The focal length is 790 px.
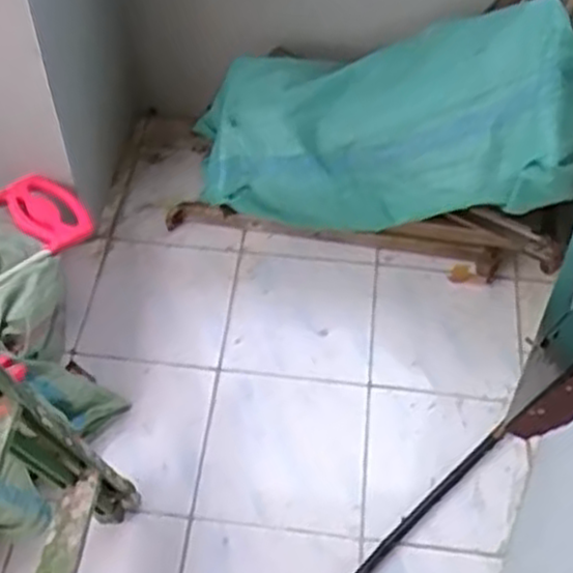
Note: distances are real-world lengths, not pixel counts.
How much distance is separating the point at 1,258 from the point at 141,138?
57.3 centimetres

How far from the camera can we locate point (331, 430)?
1.51 meters

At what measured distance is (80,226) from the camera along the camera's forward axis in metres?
1.43

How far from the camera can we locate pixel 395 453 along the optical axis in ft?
4.88

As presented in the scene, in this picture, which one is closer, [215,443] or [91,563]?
[91,563]

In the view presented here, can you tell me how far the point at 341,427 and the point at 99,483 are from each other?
0.49 metres

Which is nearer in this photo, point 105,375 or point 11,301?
point 11,301

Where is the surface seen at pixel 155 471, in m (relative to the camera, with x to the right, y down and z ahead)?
(-0.242, 0.343, 1.466)

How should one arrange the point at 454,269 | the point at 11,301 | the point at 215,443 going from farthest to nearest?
the point at 454,269 > the point at 215,443 > the point at 11,301

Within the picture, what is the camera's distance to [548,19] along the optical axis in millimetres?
1266

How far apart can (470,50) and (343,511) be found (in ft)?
2.77

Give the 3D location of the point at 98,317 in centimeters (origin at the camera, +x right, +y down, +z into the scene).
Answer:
(-38.8, 6.4, 161.7)

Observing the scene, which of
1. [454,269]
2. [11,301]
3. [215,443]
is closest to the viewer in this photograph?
[11,301]

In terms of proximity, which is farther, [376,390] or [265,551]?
[376,390]

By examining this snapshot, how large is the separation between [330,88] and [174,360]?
616 mm

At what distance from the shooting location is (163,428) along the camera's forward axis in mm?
1523

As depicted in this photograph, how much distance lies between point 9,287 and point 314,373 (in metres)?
0.60

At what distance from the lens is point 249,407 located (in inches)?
61.06

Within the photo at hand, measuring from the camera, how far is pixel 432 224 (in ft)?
5.64

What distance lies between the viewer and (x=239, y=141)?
1.49 m

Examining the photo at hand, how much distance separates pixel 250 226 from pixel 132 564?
28.61 inches

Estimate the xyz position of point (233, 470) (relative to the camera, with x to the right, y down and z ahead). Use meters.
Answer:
(-0.099, 0.344, 1.483)

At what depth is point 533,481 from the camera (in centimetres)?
143.8
